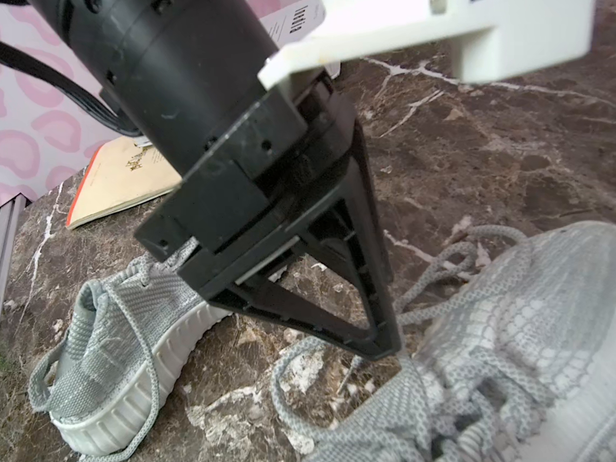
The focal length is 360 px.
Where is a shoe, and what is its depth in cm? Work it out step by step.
Position in the image: (142, 318)
Edge pixels: (74, 307), (177, 378)
Apparent span = sqrt((177 - 74)**2 + (378 - 307)**2) = 125 px
Actual span ~ 8.1 cm
Depth = focal length * actual span / apparent span = 360 * 8.1 / 125 = 23.3 cm
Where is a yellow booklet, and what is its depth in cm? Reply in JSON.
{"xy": [131, 175], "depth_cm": 45.4}
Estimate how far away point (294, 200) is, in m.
0.118
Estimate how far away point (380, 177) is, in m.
0.304
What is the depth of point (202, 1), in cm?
10.4
